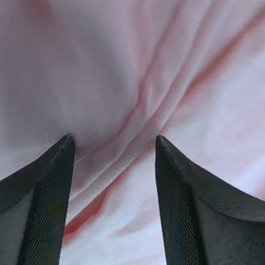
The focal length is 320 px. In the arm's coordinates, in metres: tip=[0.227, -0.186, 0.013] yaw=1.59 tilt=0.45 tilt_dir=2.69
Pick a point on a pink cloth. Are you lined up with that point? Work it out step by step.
Pink cloth: pixel (175, 28)
Going straight down, the gripper lands at: (111, 139)
Error right in the picture ≈ 0.029 m
Error up in the picture ≈ 0.052 m
Picture right, in the arm's axes = (cos(yaw), sin(yaw)) = (cos(1.59), sin(1.59)) = (-0.019, 1.000)
Picture up, in the arm's axes = (-sin(yaw), cos(yaw)) = (-1.000, -0.019)
Move = error right · picture right + error up · picture up = 0.029 · (-0.019, 1.000) + 0.052 · (-1.000, -0.019) = (-0.053, 0.028) m
Target = tip + move = (0.227, -0.186) + (-0.053, 0.028) = (0.174, -0.158) m
Length of the move = √((-0.053)² + 0.028²) = 0.060 m
Lined up (within 0.02 m)? 0.060 ≥ 0.02, so no
